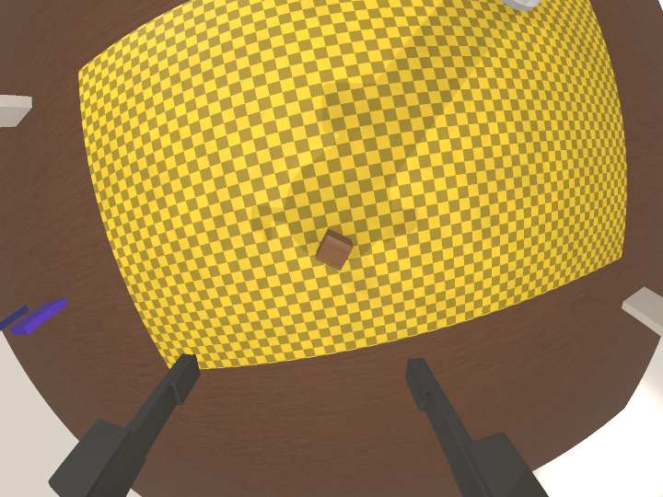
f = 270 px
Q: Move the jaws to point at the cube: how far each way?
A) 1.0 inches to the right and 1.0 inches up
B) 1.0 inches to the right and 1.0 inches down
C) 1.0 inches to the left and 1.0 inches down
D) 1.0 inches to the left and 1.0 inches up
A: A) 1.0 inches to the right and 1.0 inches up
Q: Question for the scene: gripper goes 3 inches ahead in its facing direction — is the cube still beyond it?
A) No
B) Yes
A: B) Yes
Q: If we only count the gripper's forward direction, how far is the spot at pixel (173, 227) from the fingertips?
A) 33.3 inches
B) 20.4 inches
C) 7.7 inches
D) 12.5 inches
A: C) 7.7 inches
